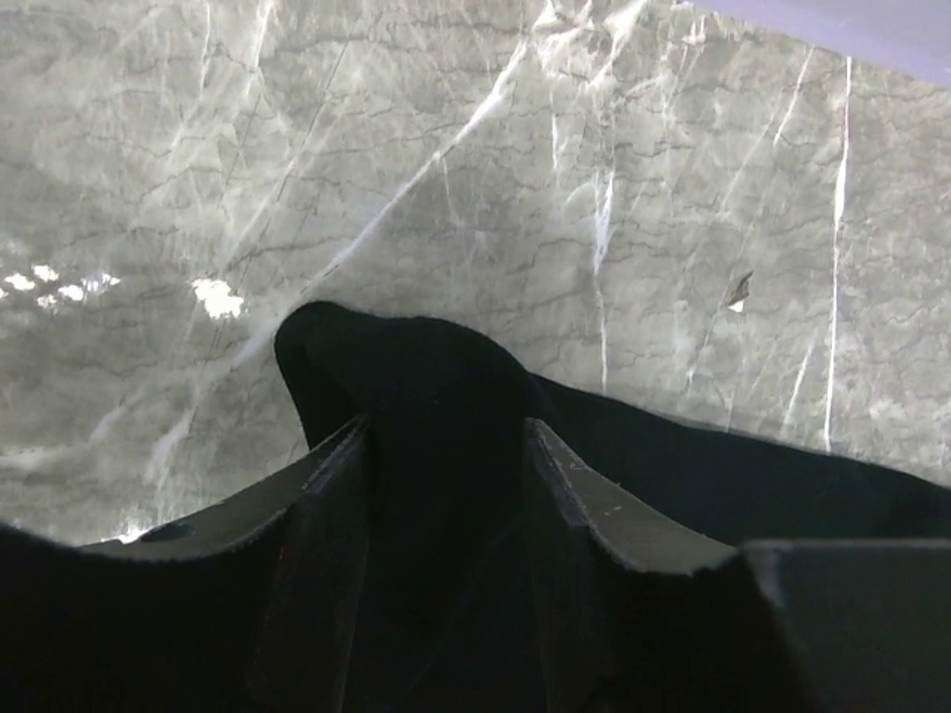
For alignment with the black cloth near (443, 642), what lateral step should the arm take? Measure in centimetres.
0.3 cm to the left.
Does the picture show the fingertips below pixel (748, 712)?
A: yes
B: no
B
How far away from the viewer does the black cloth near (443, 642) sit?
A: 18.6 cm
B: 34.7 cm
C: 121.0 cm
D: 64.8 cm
A
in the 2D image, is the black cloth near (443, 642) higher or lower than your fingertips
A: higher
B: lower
B
